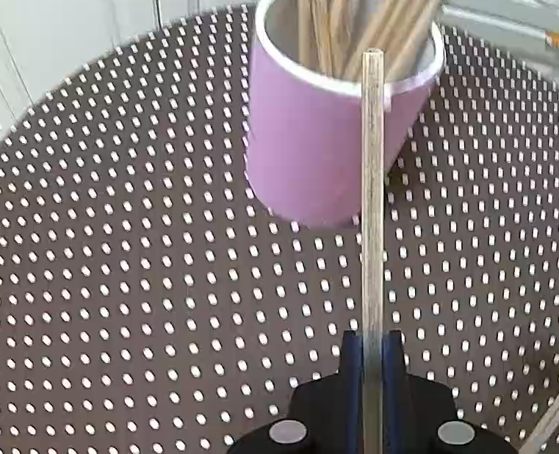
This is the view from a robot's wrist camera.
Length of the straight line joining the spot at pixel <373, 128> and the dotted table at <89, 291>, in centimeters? I get 18.1 centimetres.
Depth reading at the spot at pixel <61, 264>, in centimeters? I'd say 23.9 centimetres.
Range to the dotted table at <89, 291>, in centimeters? Maybe 23.5 centimetres.
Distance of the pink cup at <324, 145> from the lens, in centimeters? I'd estimate 20.4 centimetres.
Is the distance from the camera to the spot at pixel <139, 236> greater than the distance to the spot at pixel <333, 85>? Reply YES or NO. YES
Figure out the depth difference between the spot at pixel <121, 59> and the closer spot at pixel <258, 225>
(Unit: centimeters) Approximately 5.1 centimetres.
